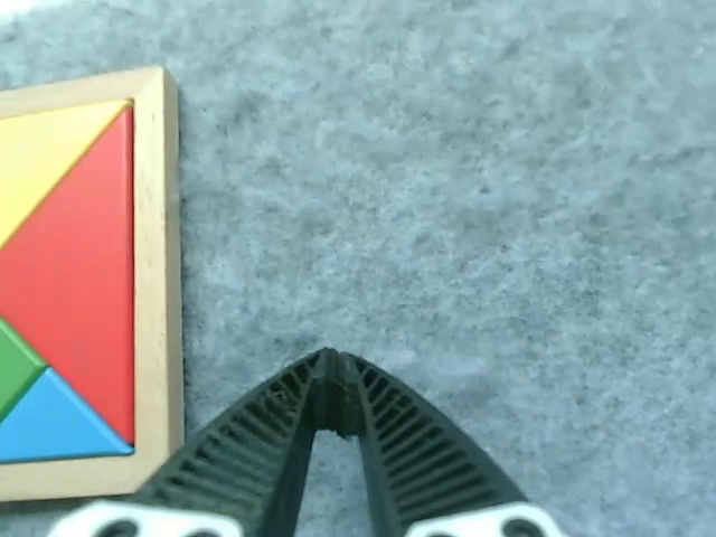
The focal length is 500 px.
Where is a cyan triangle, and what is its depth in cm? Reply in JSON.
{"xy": [50, 424], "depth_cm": 13.5}
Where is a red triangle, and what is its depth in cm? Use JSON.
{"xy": [68, 262], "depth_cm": 14.2}
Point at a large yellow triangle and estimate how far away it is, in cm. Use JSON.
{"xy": [43, 144], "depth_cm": 15.0}
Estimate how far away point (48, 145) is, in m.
0.150
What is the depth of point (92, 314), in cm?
13.9
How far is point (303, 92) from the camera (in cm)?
15.2
